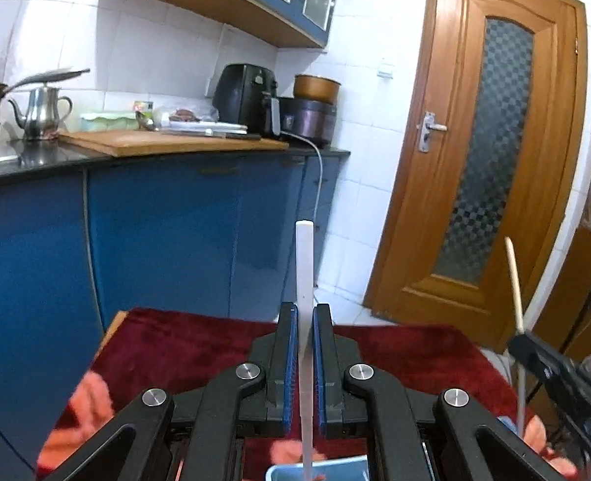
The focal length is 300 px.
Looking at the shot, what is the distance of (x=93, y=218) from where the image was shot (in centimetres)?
48.6

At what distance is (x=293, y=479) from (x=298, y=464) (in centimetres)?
1.9

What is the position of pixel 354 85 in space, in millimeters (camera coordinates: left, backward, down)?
(-291, -1365, -778)

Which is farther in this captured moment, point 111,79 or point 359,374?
point 111,79

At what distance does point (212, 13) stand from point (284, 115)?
57.9 cm

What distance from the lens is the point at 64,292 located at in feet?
1.511

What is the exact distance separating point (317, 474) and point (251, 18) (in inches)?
54.96

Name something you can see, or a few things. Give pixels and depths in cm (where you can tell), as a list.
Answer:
- upright white chopstick (303, 270)
- door (487, 171): 113.6 cm

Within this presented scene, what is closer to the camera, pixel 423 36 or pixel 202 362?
pixel 202 362

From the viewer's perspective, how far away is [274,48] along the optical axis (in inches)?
57.55

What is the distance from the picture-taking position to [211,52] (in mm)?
1121

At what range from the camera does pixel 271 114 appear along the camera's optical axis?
3.487ft

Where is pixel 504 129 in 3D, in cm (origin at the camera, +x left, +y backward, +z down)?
(-92.3, -104.8, -48.8)

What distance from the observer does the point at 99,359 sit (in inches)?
11.29

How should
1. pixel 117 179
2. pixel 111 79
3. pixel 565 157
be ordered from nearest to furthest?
pixel 117 179 → pixel 111 79 → pixel 565 157

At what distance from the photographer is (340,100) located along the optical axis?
142.6 cm

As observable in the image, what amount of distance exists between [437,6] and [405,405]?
5.138 feet

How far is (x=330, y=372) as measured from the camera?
0.077 metres
